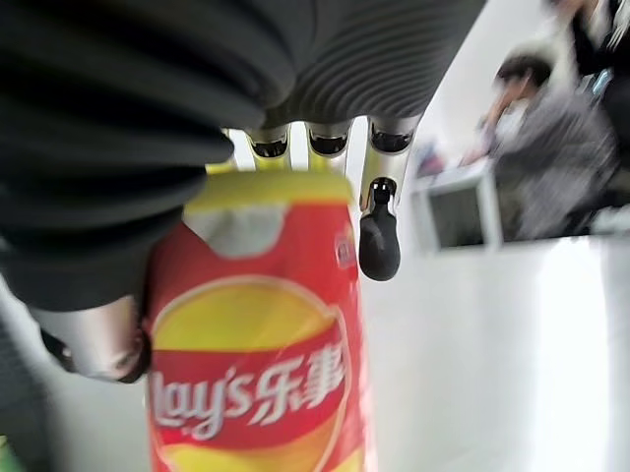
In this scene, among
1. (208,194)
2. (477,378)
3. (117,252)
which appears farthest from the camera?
(477,378)

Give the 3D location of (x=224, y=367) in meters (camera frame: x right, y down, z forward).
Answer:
(-0.019, 0.031, 0.082)

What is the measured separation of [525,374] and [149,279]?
0.301m

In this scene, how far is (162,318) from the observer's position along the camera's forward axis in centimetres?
8.3

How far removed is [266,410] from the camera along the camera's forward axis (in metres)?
0.085

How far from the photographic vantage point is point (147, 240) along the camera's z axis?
2.60 inches

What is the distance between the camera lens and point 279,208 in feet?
0.288

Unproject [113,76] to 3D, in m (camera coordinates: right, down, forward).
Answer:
(-0.027, -0.025, 0.045)

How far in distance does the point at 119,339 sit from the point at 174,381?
19 mm

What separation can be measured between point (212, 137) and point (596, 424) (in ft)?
0.945

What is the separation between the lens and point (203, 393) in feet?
0.283

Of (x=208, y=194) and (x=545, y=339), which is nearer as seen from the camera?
(x=208, y=194)

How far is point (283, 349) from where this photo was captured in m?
0.082

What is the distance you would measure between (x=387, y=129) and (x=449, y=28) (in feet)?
0.135

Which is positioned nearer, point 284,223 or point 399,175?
point 284,223

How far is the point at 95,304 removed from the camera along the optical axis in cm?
6.8

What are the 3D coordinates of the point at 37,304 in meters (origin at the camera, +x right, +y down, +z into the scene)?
(-0.053, 0.011, 0.063)

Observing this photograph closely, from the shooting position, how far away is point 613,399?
0.211 meters

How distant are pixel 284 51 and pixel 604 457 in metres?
0.274

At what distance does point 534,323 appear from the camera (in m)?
0.311

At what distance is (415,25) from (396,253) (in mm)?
78

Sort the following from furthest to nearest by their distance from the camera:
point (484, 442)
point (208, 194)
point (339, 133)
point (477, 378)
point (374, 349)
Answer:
point (374, 349) > point (477, 378) > point (484, 442) > point (339, 133) > point (208, 194)

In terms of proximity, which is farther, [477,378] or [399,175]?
[477,378]
